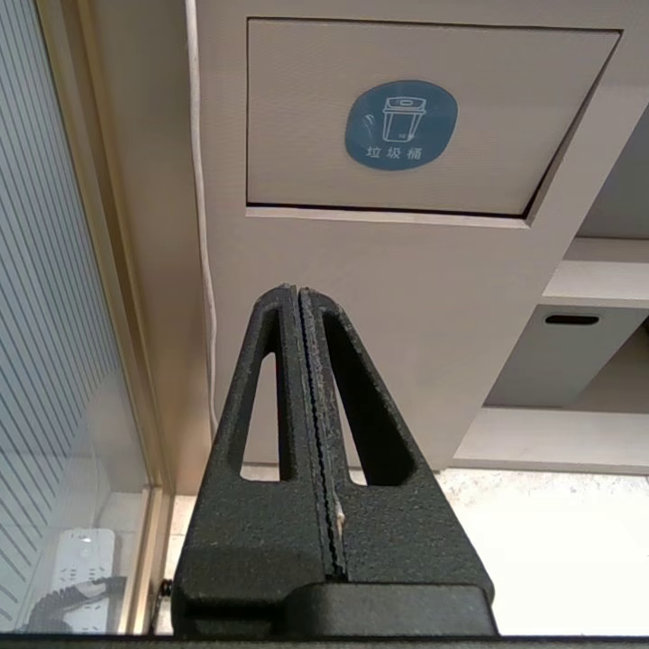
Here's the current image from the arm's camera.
How wide do my fingers need to spread to hold the round blue sticker? Use a full sentence.
Answer:
The round blue sticker is approximately 0.09 m in width.
What's the distance from my viewpoint to the round blue sticker? Use a full sentence.
Answer:
The distance from the camera to the round blue sticker is 0.51 m.
